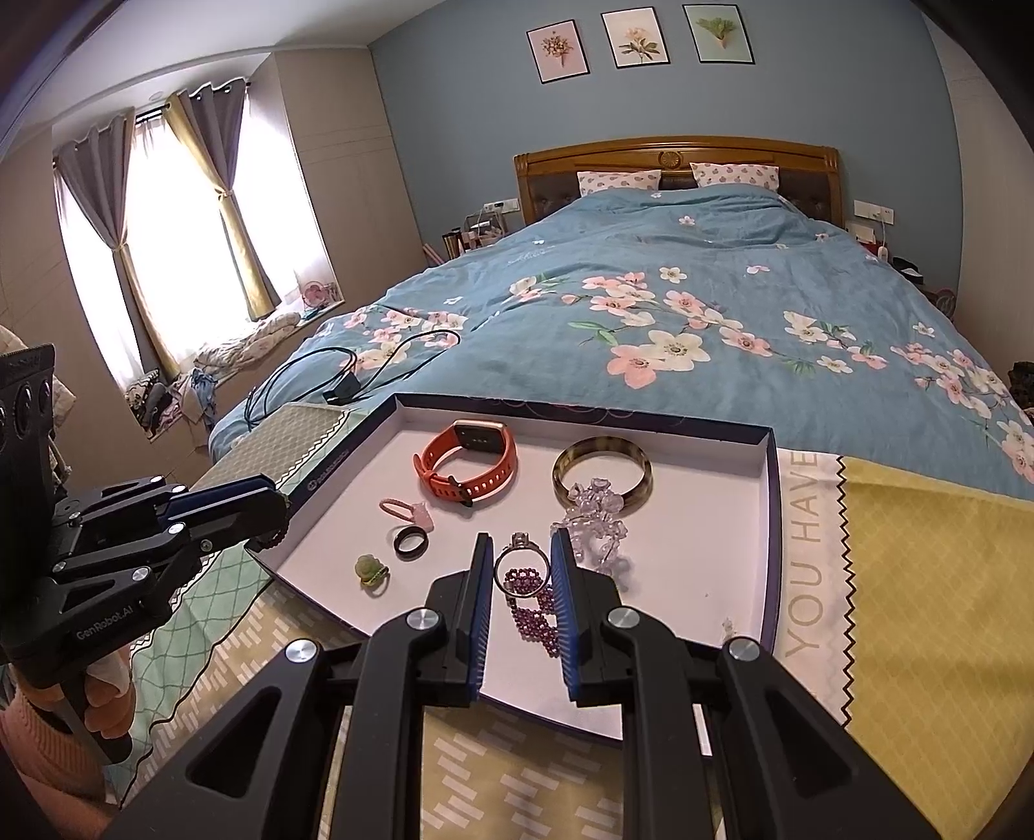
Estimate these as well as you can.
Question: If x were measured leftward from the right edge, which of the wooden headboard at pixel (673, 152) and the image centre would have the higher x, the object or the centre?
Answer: The centre.

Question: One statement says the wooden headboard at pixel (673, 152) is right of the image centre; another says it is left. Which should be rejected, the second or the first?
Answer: The second.

